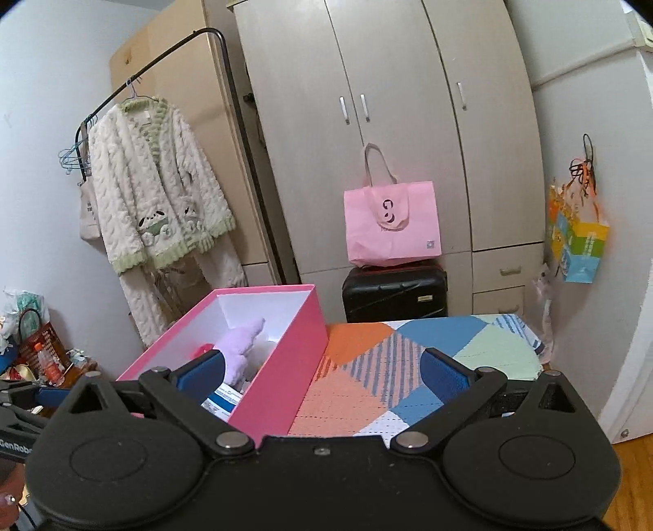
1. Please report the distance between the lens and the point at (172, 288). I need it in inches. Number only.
59.5
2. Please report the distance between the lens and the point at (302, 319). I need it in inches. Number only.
16.3
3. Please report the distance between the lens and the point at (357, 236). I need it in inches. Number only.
40.0
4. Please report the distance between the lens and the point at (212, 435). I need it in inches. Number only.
2.2
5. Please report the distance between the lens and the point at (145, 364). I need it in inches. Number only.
14.7
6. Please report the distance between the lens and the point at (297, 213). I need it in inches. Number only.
45.2
